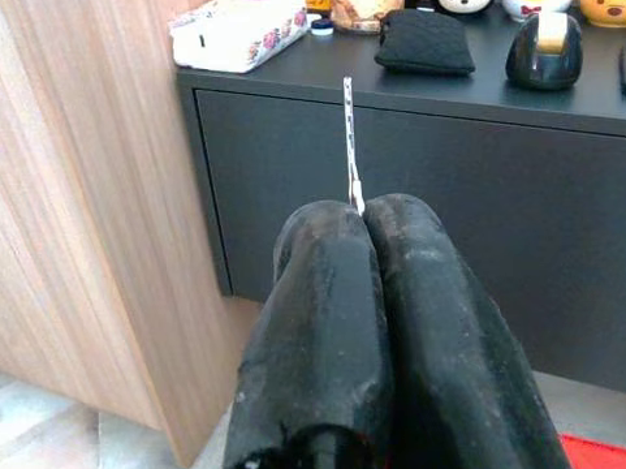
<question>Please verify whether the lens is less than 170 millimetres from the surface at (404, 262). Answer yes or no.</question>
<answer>Yes.</answer>
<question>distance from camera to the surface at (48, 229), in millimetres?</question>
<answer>565 millimetres.</answer>
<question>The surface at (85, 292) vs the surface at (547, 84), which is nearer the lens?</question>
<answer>The surface at (547, 84).</answer>
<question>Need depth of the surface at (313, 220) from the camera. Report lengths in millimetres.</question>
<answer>80 millimetres.</answer>
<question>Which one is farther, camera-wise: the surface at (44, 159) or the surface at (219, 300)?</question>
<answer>The surface at (219, 300).</answer>
